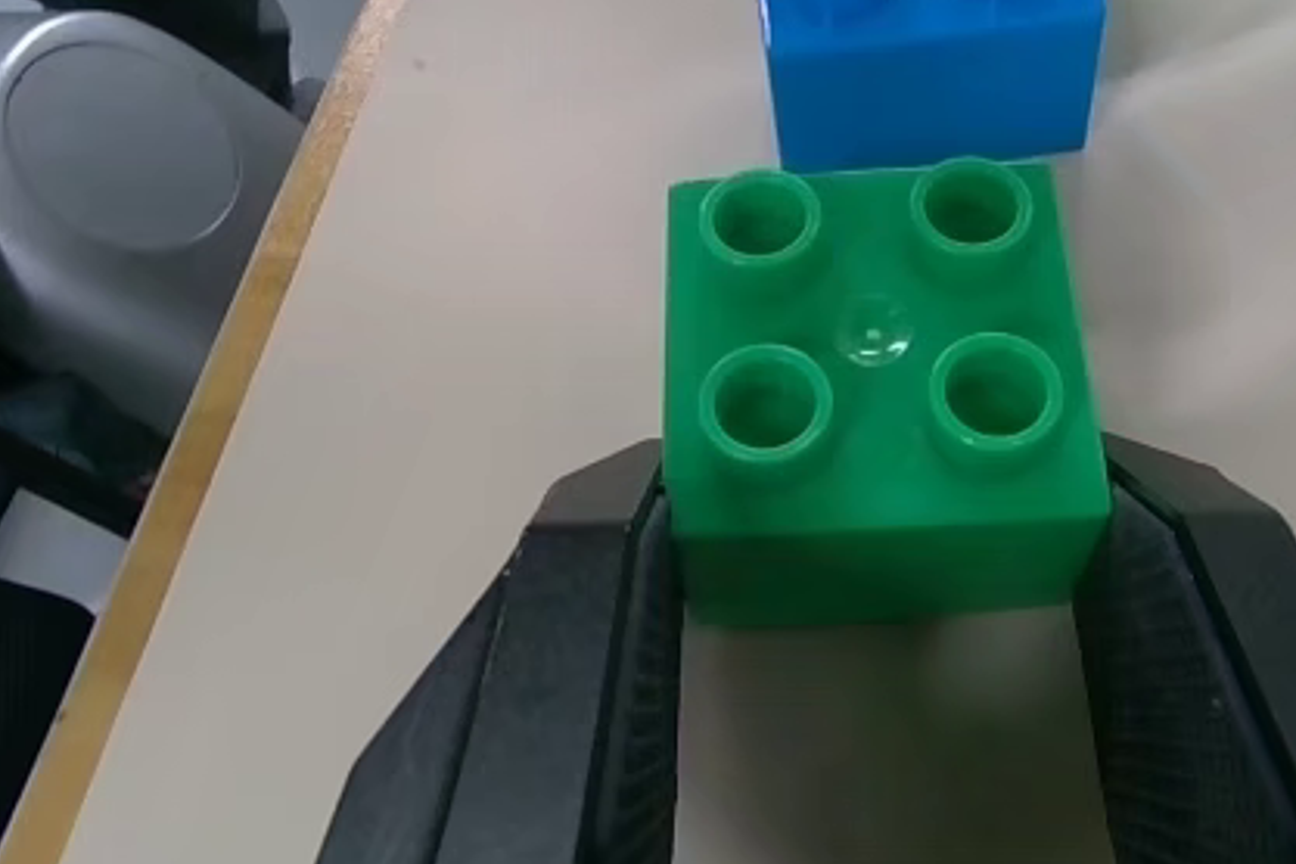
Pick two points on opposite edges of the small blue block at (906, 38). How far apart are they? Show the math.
True span ≈ 3.1 cm
Endpoints: (764, 54), (1104, 16)
Span in pixels = √((1104 - 764)² + (54 - 16)²) = 342 px
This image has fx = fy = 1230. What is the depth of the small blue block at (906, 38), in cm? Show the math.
Distance from the camera = focal length × true span / span in pixels = 1230 × 3.1 / 342 = 11.1 cm
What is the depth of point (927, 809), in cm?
9.4
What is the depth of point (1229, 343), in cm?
11.6
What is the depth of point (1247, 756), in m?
0.06
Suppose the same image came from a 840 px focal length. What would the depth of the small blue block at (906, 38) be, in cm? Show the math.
Distance from the camera = focal length × true span / span in pixels = 840 × 3.1 / 342 = 7.6 cm
